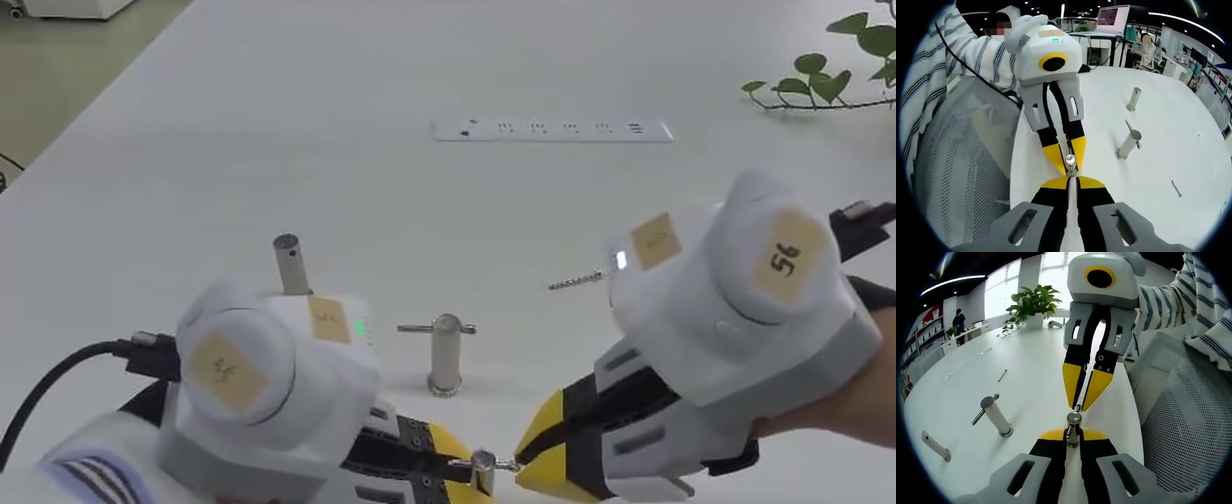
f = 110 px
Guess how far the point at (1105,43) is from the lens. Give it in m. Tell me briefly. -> About 1.411 meters from the camera.
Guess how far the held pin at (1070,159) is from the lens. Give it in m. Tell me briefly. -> About 0.122 meters from the camera.
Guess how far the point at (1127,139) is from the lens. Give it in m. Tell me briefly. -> About 0.151 meters from the camera.
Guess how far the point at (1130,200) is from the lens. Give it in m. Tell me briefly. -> About 0.132 meters from the camera.
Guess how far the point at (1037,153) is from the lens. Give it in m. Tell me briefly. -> About 0.199 meters from the camera.
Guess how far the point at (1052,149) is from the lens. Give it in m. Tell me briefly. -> About 0.132 meters from the camera.
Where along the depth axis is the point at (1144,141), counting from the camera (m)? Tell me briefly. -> 0.203 meters or so.
